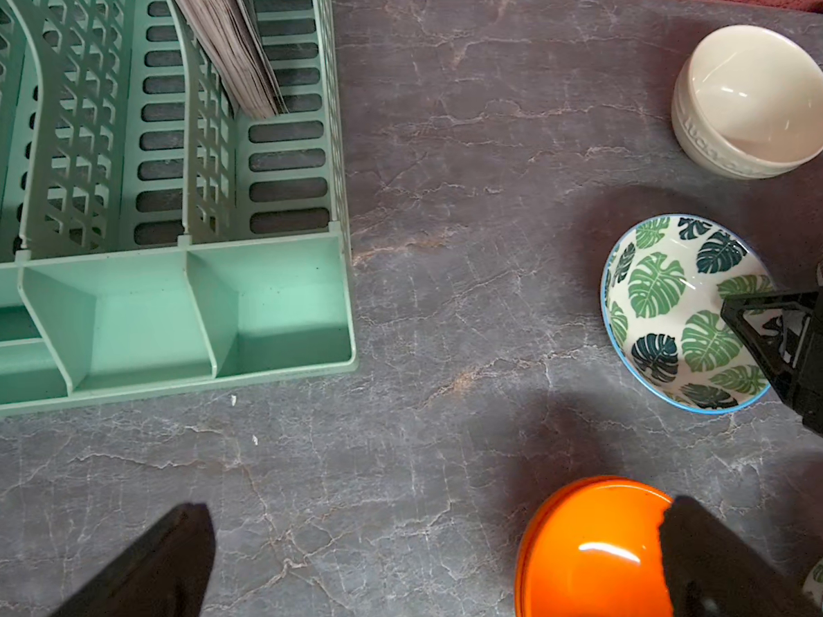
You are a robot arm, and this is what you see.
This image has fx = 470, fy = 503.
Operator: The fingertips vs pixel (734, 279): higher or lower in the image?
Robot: lower
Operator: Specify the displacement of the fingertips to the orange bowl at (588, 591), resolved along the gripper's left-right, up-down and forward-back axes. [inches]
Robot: 4 to the right; 8 down; 4 forward
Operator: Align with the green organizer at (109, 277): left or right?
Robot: left
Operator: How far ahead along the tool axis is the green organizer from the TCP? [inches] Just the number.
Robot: 7
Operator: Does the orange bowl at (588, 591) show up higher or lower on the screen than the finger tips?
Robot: lower
